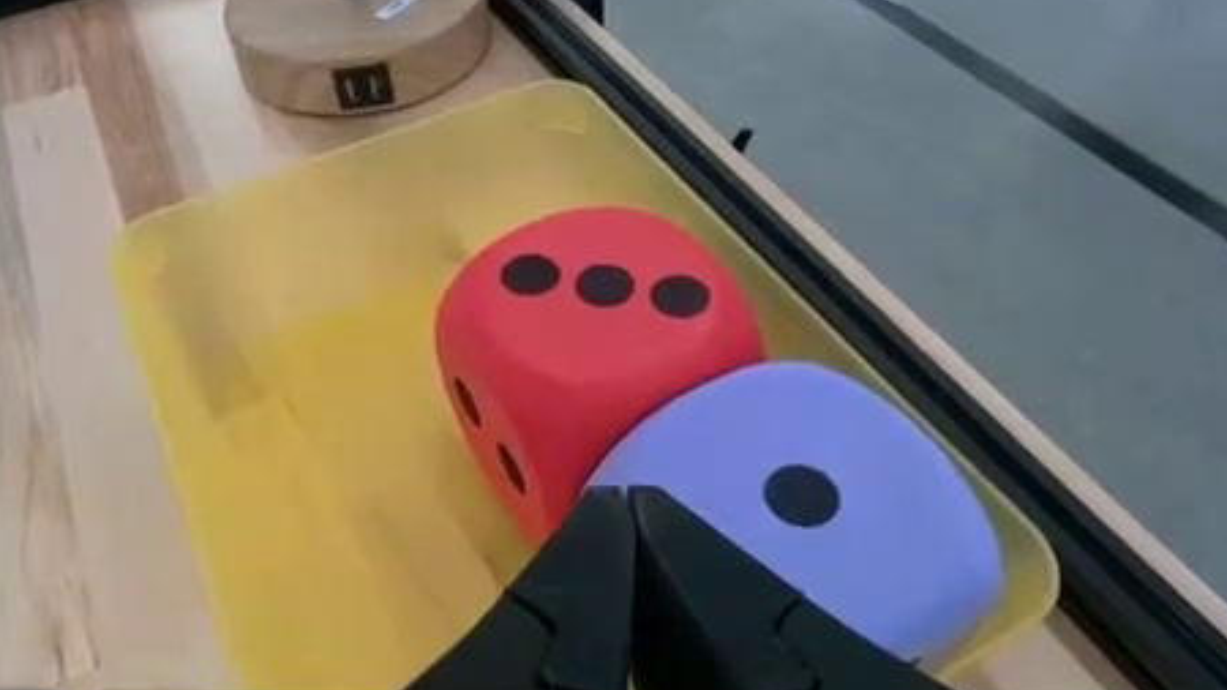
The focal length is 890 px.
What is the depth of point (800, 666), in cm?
6.3
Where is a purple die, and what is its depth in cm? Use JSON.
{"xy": [813, 503], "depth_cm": 20.8}
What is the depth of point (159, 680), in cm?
27.2
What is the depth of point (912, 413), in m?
0.30
